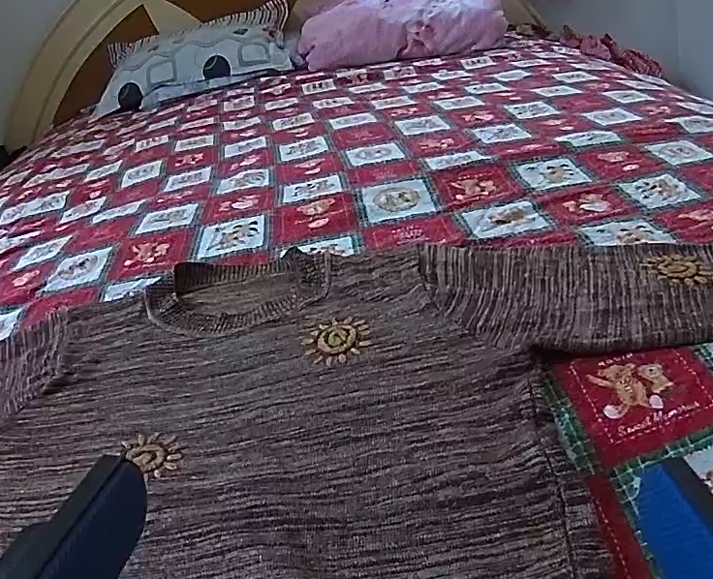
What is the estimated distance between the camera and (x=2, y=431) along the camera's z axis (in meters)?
0.397

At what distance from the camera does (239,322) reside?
19.05 inches

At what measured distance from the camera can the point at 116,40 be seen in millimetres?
1736

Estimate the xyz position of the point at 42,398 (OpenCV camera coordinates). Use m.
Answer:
(-0.258, 0.089, 0.432)

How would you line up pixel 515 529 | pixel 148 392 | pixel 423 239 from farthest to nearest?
pixel 423 239 > pixel 148 392 > pixel 515 529

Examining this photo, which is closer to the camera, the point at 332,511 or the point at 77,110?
the point at 332,511

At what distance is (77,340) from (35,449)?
13.9 centimetres

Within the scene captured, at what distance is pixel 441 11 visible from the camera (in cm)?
144.3

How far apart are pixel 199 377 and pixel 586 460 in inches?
10.95

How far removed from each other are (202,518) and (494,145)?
644 mm

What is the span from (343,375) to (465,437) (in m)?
0.103

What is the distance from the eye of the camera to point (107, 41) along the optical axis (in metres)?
1.733

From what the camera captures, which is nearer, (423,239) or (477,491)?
(477,491)

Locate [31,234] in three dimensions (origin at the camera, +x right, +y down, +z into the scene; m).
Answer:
(-0.503, -0.083, 0.817)

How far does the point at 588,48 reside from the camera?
1691 millimetres

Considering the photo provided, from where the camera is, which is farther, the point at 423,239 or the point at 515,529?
the point at 423,239

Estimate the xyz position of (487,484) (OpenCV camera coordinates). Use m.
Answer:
(0.064, 0.097, 0.279)

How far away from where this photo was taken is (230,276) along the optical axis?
0.559 metres

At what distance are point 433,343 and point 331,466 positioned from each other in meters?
0.116

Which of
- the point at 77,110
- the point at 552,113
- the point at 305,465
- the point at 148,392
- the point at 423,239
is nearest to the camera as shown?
the point at 305,465

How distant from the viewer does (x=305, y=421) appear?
35.4 centimetres

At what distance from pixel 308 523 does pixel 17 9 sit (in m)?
2.114

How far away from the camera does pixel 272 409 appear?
0.373m
